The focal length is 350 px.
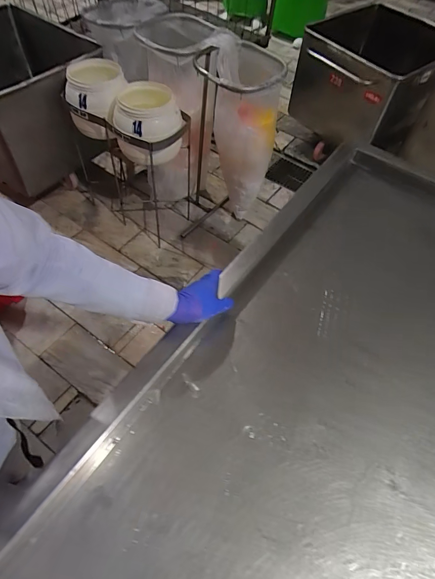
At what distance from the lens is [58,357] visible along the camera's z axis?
1430mm

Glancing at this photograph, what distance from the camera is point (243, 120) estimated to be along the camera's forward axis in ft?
4.834

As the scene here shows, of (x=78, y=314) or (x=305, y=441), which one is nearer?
(x=305, y=441)

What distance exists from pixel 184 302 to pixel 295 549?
375 millimetres

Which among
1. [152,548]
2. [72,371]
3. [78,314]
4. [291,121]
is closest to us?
[152,548]

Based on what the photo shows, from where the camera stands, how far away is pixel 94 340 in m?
1.506

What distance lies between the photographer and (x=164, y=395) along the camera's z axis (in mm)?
569

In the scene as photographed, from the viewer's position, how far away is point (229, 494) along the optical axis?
50.3 cm

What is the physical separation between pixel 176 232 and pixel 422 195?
1.222 metres

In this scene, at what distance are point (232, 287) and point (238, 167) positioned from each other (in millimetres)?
1131

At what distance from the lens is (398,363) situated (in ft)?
2.122

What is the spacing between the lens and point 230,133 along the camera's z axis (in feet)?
5.026

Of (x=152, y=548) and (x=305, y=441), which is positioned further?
(x=305, y=441)

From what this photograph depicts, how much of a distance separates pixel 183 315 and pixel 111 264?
136 mm

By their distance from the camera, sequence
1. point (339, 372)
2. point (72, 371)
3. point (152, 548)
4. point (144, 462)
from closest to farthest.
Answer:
1. point (152, 548)
2. point (144, 462)
3. point (339, 372)
4. point (72, 371)

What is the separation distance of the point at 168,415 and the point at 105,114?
127.1cm

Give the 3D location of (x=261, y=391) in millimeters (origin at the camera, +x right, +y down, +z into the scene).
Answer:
(74, 172, 592)

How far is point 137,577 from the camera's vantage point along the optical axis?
45.0 centimetres

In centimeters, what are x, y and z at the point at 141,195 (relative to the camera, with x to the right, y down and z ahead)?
(-44.3, -54.6, 205.4)

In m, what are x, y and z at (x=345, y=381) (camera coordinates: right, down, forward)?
(0.227, 0.163, 0.625)

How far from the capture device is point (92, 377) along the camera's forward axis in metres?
1.395

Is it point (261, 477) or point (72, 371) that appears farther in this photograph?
point (72, 371)

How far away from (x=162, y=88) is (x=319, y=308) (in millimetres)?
1157
